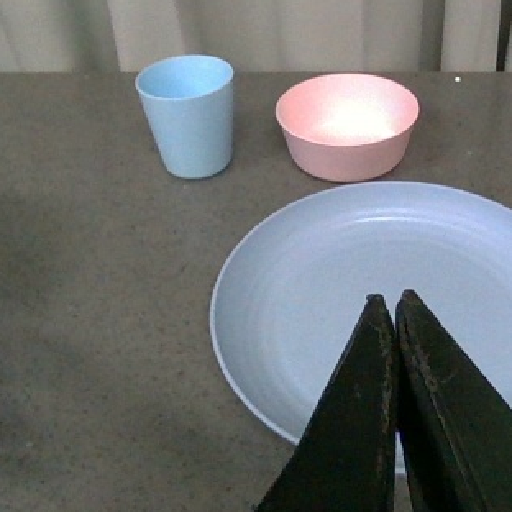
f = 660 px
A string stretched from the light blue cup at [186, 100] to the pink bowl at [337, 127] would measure 16 cm.
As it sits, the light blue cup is 8 cm tall.
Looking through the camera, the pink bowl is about 59 cm away.
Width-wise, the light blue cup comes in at 7 cm.
